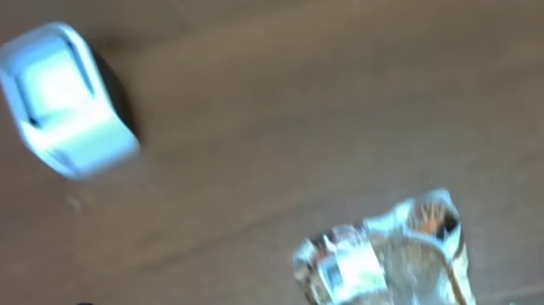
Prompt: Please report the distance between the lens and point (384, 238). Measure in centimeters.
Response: Close to 36.4 cm.

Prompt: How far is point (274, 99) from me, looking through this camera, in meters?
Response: It's about 0.493 m away.

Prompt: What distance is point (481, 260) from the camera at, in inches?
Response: 14.0 in or so.

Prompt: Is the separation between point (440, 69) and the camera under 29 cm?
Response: No

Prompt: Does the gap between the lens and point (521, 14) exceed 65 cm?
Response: No

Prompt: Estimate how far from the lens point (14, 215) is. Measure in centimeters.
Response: 52.9 cm.

